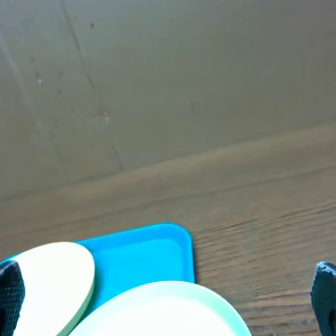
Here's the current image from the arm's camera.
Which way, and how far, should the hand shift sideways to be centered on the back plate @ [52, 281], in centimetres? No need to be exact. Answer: left by 15
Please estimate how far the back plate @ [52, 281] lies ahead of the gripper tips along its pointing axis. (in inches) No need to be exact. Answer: 9
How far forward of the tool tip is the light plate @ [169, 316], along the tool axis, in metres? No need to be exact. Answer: 0.13
